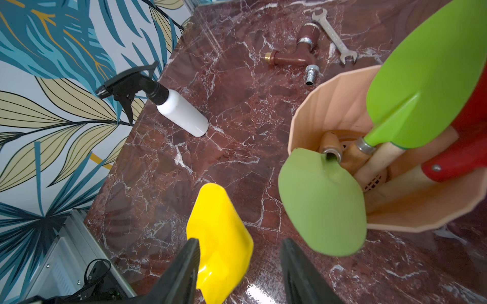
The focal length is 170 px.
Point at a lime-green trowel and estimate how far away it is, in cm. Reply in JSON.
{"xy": [322, 195], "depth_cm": 12.7}
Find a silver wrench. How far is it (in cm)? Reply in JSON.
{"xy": [320, 18], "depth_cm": 34.6}
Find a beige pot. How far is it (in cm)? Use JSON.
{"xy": [332, 109], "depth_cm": 21.4}
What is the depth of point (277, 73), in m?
0.356
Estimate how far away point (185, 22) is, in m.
0.630
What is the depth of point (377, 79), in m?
0.164
